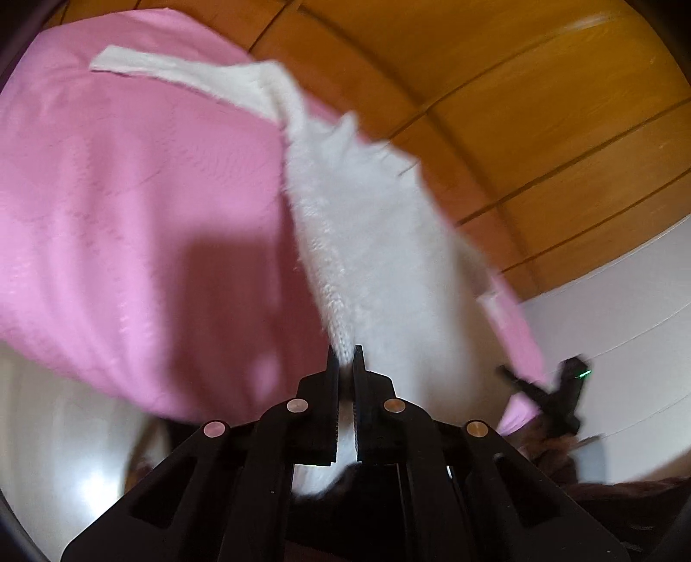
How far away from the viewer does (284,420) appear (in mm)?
74

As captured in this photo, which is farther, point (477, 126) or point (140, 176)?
point (477, 126)

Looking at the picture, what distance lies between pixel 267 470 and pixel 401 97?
0.72m

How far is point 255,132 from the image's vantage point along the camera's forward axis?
0.962 ft

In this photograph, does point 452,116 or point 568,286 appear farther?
point 568,286

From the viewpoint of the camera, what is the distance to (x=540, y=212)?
2.433ft

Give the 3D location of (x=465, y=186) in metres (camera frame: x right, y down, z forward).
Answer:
(0.378, -0.317, 0.728)

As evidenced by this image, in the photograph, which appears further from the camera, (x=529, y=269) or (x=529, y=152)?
(x=529, y=269)

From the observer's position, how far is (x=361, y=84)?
0.51 metres

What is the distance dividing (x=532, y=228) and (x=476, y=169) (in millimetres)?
374

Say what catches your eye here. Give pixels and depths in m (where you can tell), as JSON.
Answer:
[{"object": "pink bed cover", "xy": [130, 195], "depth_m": 0.157}, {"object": "white knitted garment", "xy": [372, 242]}]

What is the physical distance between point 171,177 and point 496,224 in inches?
38.13

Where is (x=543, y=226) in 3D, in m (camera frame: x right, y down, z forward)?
(0.766, -0.235, 0.792)

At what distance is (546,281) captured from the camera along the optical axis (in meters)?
1.06

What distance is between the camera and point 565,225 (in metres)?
0.76

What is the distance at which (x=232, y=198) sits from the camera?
0.24 meters

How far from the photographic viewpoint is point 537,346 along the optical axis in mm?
1077

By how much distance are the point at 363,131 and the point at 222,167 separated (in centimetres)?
50.9
